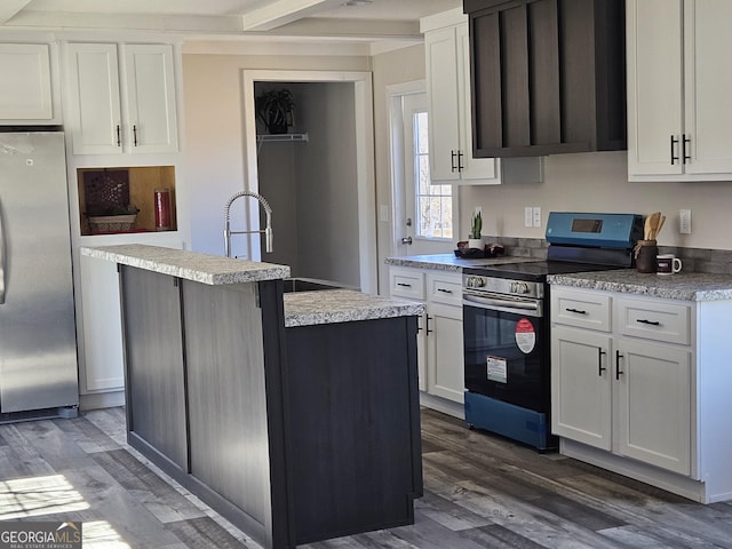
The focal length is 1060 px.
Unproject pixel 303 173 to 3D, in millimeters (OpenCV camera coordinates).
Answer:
(-542, -880, 9258)

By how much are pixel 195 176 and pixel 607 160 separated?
10.5 feet

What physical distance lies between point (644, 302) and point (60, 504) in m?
2.61

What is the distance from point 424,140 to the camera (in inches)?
295

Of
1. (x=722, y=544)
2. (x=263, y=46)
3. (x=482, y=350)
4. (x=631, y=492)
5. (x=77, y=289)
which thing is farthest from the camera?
(x=263, y=46)

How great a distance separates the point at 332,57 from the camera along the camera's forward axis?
7.93 m

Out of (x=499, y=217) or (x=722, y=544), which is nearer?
(x=722, y=544)

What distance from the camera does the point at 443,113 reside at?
631 centimetres

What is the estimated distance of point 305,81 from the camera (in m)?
7.88

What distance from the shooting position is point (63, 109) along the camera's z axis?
6.39 metres

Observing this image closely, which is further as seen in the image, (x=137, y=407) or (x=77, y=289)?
(x=77, y=289)

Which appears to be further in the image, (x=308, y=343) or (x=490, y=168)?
(x=490, y=168)

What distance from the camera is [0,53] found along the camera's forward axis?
6184 millimetres

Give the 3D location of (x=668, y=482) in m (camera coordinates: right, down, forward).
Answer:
(1.26, 0.87, 4.44)

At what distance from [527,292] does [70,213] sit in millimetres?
2902

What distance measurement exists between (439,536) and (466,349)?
1767 mm

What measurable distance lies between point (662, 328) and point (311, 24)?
345 centimetres

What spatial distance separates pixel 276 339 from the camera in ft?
12.3

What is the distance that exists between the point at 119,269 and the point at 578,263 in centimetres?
238

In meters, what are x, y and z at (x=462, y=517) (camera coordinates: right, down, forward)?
(0.38, 0.96, 4.20)

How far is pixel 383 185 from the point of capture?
26.3ft

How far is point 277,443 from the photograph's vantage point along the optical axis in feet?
12.5

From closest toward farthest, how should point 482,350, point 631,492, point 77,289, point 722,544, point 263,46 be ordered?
point 722,544
point 631,492
point 482,350
point 77,289
point 263,46
